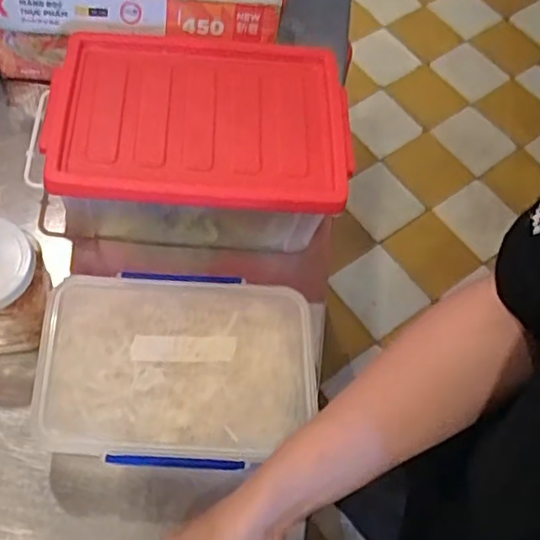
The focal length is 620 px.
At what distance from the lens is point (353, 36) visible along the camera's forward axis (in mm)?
2370

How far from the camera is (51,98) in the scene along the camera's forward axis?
634 millimetres

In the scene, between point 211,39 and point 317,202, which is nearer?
point 317,202

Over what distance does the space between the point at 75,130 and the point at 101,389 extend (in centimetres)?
26.2

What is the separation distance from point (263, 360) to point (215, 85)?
12.10 inches

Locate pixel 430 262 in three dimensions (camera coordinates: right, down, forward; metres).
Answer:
(0.467, -0.028, 1.920)

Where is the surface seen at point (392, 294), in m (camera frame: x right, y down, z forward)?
(0.346, 0.065, 1.864)

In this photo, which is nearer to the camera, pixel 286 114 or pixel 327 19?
pixel 286 114

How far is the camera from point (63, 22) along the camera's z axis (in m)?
0.67

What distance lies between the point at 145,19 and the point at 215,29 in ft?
0.27

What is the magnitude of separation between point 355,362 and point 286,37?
101.6cm

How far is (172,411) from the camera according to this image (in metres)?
0.57

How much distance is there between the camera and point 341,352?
5.905 ft

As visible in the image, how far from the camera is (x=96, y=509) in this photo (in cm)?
59.3

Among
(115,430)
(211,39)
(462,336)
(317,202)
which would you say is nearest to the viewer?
(462,336)

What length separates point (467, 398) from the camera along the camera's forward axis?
48.4cm

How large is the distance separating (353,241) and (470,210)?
537 mm

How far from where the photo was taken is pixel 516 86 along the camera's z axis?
7.734 ft

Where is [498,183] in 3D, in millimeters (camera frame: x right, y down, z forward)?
(767, -302, 2207)

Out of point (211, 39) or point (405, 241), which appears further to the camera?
point (405, 241)

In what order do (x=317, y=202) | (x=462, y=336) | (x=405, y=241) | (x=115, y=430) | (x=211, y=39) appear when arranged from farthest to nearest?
(x=405, y=241)
(x=211, y=39)
(x=317, y=202)
(x=115, y=430)
(x=462, y=336)

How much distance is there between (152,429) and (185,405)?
36 mm

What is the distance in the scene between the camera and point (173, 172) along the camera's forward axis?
0.61 m
